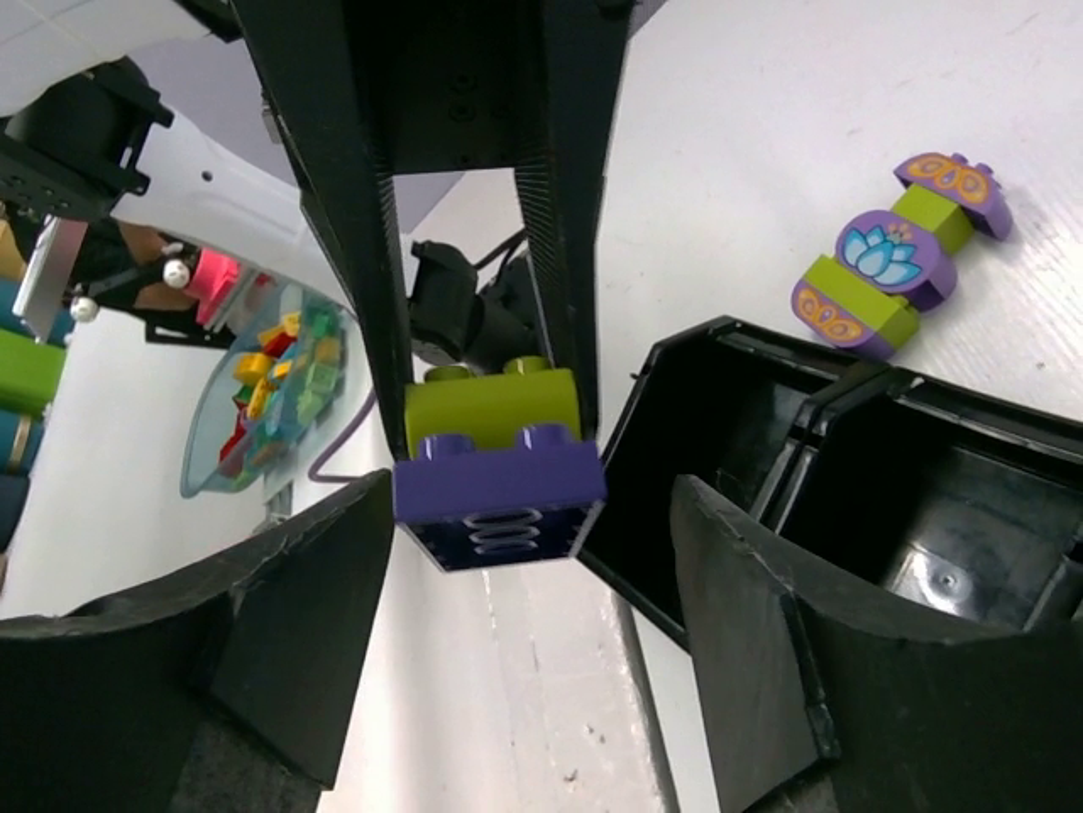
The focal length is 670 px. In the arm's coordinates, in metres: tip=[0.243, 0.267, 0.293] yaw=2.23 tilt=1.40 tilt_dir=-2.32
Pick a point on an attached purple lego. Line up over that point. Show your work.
Attached purple lego: at (500, 497)
Going straight down, the gripper lands at: (531, 485)
Offset right in the picture ≈ 0.030 m (measured parallel to the ground, though from here the point appears left of the landing spot)
Offset up in the picture ≈ -0.018 m
Picture right, in the arm's axes = (cos(yaw), sin(yaw)) = (cos(2.23), sin(2.23)) = (-0.612, 0.790)
Picture up, in the arm's axes = (-sin(yaw), cos(yaw)) = (-0.790, -0.612)
Move = offset right · picture right + offset up · picture up = 0.030 · (-0.612, 0.790) + (-0.018) · (-0.790, -0.612) = (-0.004, 0.035) m
Target = tip + move = (0.243, 0.267) + (-0.004, 0.035) = (0.239, 0.302) m
Length of the move = √((-0.004)² + 0.035²) = 0.035 m
Lined up before the move (within 0.02 m)? 0.035 ≥ 0.02, so no
